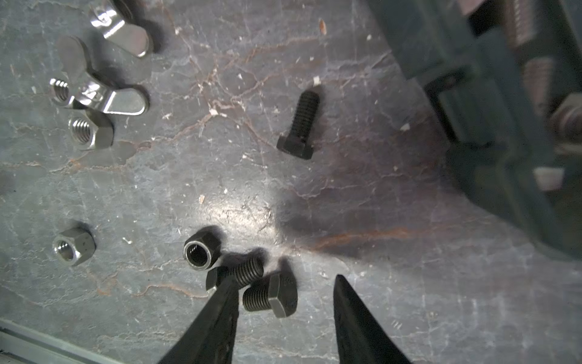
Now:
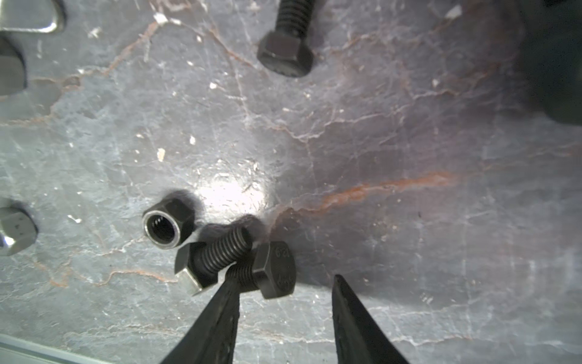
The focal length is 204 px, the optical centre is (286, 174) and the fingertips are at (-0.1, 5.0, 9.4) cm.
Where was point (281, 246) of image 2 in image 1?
[287, 276]
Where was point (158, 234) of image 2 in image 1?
[194, 258]
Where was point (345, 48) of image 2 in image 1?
[335, 142]
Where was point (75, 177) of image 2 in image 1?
[134, 209]
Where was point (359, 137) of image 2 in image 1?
[344, 199]
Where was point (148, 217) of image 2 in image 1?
[188, 245]
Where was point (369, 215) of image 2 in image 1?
[351, 255]
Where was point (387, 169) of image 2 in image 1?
[364, 222]
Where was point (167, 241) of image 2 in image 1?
[200, 264]
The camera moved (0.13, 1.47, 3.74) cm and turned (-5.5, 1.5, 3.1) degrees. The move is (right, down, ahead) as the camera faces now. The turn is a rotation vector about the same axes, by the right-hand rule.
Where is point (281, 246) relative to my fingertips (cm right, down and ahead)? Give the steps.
Match in image 1: (287, 276)
Lens distortion: small
With the camera's turn undone = (287, 276) rotated by (5.5, -1.5, -3.1) degrees = (286, 253)
Disparity in y = 253 − 246 = 7 px, too small to triangulate
Depth ≈ 9.8 cm
Right of the camera ≈ -0.2 cm
Down from the camera ≈ 3.2 cm
Offset = (right, down, depth) − fingertips = (-0.2, 3.2, 9.8) − (-0.1, 5.0, 9.4) = (-0.1, -1.8, 0.4) cm
If I closed now, would that point be between the fingertips? maybe
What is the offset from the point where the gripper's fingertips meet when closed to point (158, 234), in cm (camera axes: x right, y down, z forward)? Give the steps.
Match in image 1: (194, 258)
Lens distortion: small
With the camera's turn undone = (194, 258) rotated by (5.5, -1.5, -3.1) degrees = (195, 242)
Disparity in x = 195 − 158 = 37 px
Pixels from centre = 195 − 286 = -91 px
Depth = (focal length × move right − pixels from centre × move ahead) / disparity = (204 × 0.13 − (-91) × 3.74) / 37 = (26.52 − (-340.34)) / 37 = 366.86 / 37 = 9.9 cm
Right of the camera ≈ -6.2 cm
Down from the camera ≈ 2.7 cm
Offset = (right, down, depth) − fingertips = (-6.2, 2.7, 9.9) − (-0.1, 5.0, 9.4) = (-6.1, -2.3, 0.5) cm
If I closed now, would that point be between the fingertips? no
